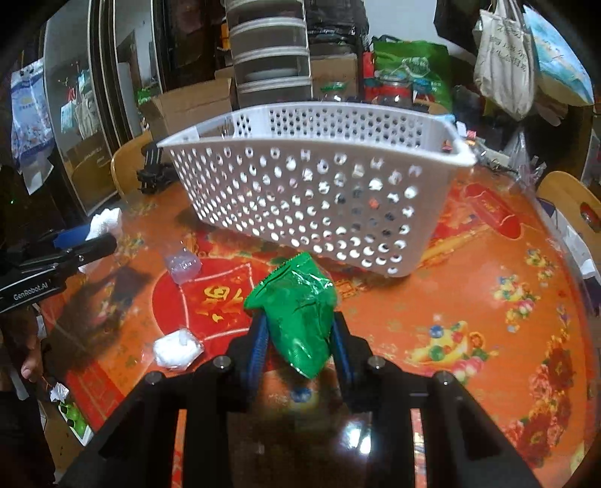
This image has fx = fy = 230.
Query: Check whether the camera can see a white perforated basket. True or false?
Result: True
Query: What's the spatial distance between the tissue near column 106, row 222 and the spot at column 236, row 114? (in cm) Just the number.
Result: 24.9
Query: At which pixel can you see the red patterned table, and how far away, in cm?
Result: column 488, row 300, 16.6 centimetres
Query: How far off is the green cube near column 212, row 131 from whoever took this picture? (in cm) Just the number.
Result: Not visible
